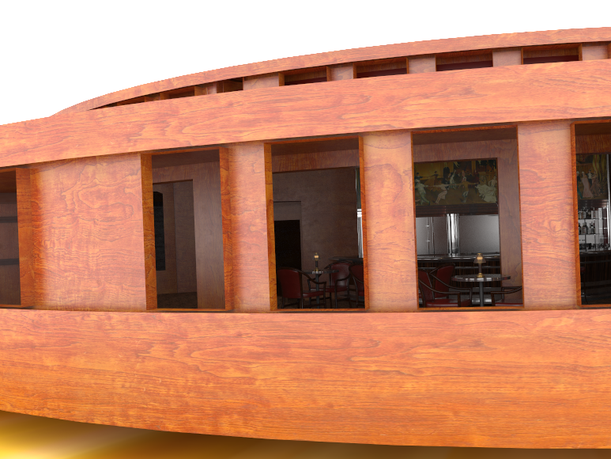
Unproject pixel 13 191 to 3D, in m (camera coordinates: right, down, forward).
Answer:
(-5.52, -0.71, 13.57)

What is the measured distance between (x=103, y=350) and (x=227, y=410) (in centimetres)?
142

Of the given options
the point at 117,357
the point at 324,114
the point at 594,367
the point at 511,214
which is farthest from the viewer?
the point at 511,214

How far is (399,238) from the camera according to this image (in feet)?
19.0

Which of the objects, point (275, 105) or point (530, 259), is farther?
point (275, 105)

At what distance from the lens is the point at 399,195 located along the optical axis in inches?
228

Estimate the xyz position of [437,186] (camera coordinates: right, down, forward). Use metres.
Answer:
(3.30, -1.08, 17.39)

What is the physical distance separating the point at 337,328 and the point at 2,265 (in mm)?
10062

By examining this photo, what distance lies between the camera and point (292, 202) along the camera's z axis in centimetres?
1775

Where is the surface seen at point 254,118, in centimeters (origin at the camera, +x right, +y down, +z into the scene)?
(-43, -94, 597)

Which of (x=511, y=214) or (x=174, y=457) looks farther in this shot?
(x=511, y=214)

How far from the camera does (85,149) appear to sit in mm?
6750

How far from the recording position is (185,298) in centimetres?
1460

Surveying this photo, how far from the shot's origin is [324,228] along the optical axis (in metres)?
17.2

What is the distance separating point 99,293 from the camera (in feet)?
22.9

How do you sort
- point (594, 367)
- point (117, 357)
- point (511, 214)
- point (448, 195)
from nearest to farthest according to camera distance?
point (594, 367), point (117, 357), point (511, 214), point (448, 195)

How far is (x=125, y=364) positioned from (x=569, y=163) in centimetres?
430

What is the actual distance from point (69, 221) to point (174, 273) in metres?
9.13

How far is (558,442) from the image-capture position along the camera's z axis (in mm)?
5300

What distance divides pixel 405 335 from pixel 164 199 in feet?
37.5

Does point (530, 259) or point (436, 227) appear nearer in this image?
point (530, 259)

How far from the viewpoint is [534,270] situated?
5.54 m

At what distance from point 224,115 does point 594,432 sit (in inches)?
155
